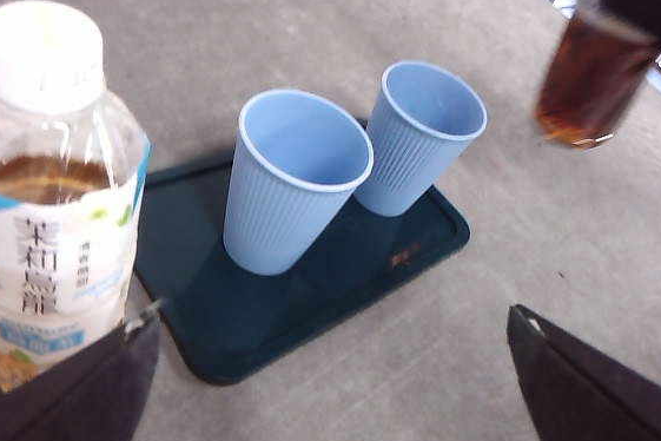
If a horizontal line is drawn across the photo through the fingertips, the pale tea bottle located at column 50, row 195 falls above it.
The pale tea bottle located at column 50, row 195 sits 102 mm from the gripper's fingertips.
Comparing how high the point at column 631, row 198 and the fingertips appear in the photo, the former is higher.
